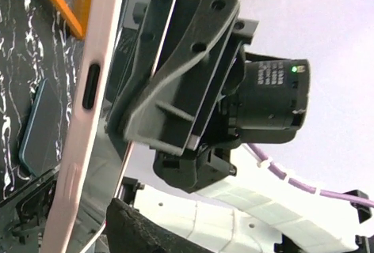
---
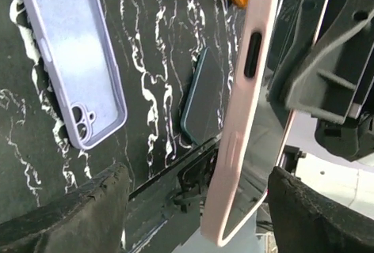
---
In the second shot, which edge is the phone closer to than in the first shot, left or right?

Right.

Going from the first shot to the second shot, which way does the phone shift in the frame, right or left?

Right.

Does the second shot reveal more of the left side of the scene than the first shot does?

Yes.

